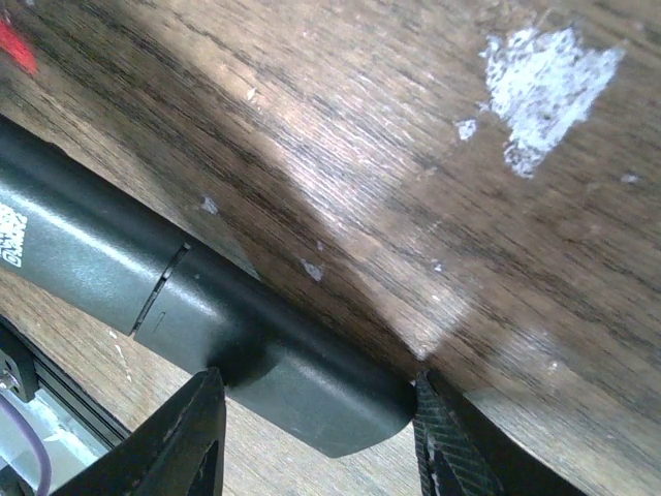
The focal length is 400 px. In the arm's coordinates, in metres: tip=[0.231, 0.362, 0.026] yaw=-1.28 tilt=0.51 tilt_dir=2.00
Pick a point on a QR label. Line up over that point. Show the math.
QR label: pixel (14, 257)
Where the gripper would land: (335, 393)
Gap right in the picture ≈ -0.063 m
Gap up in the picture ≈ 0.033 m
Picture right, in the arm's axes = (cos(yaw), sin(yaw)) = (cos(-1.28), sin(-1.28)) = (0.287, -0.958)
Picture up, in the arm's axes = (-sin(yaw), cos(yaw)) = (0.958, 0.287)
Move = gap right * picture right + gap up * picture up = -0.063 * (0.287, -0.958) + 0.033 * (0.958, 0.287) = (0.014, 0.070) m
Target = tip + move = (0.231, 0.362) + (0.014, 0.070) = (0.245, 0.432) m
Distance to move = sqrt(0.014^2 + 0.070^2) = 0.071 m
Lined up before the move (within 0.02 m)? 0.071 >= 0.02, so no
